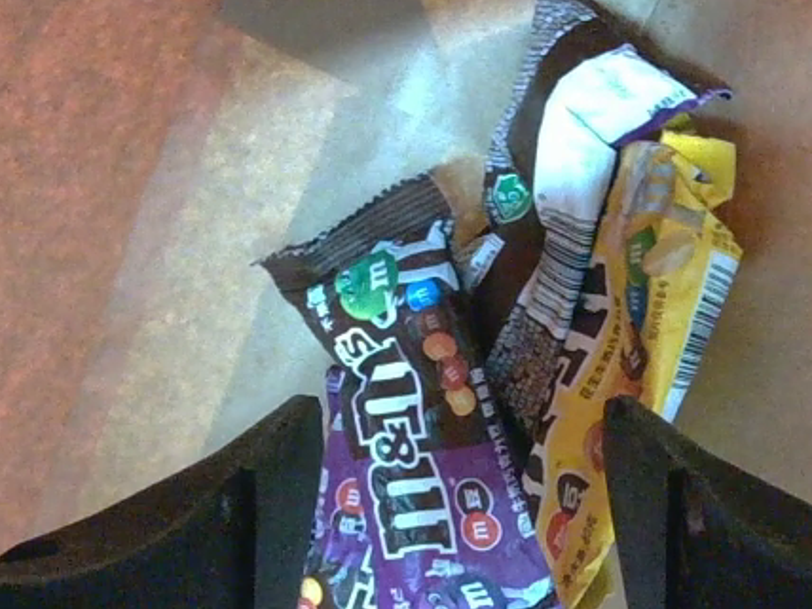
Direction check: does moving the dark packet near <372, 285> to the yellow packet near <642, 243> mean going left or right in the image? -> right
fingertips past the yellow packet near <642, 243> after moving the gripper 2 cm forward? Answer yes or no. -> no
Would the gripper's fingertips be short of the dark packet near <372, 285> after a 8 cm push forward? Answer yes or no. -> no
